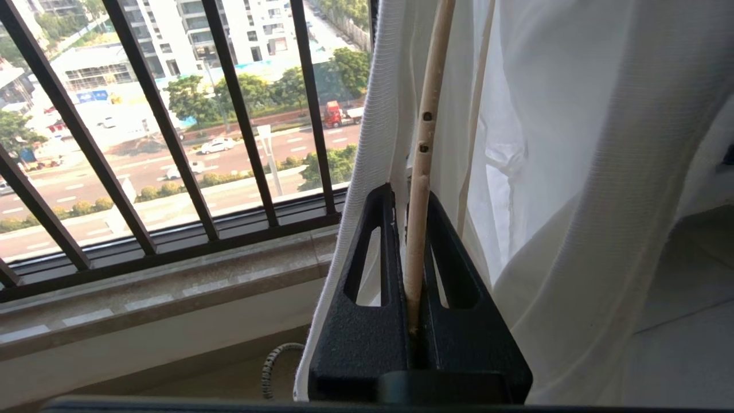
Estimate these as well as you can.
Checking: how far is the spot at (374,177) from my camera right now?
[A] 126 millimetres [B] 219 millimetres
A
